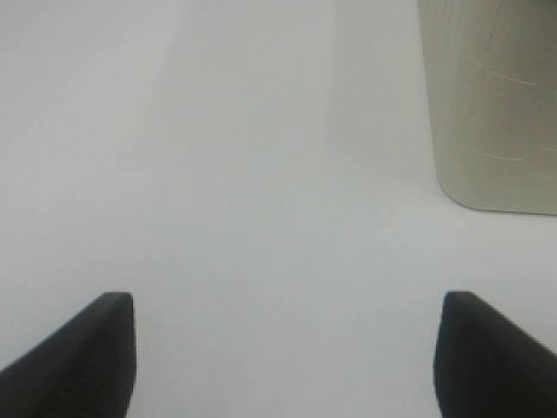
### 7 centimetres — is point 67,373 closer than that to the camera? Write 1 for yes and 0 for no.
0

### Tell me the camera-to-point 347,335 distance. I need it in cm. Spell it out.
thirty-eight centimetres

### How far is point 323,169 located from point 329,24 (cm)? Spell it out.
twenty centimetres

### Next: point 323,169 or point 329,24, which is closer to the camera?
point 323,169

